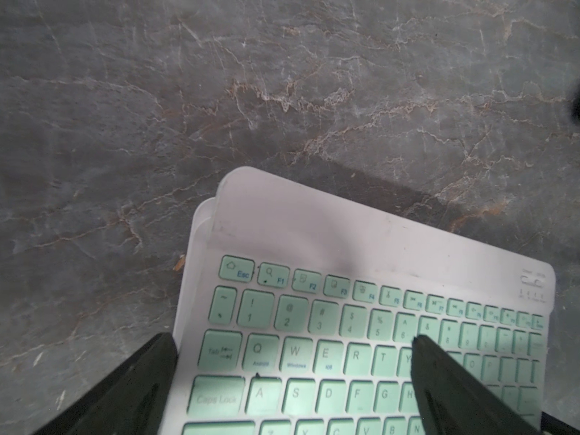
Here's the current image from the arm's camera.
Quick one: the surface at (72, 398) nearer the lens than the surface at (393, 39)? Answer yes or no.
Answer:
Yes.
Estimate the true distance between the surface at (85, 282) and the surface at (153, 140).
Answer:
Roughly 0.072 m.
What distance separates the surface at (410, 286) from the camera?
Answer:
Roughly 0.125 m.
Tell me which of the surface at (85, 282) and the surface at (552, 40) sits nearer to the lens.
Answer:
The surface at (85, 282).
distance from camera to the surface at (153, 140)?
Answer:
Roughly 0.127 m.
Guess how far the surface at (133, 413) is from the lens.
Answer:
Roughly 0.076 m.
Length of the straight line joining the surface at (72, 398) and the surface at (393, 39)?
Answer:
Roughly 0.282 m.
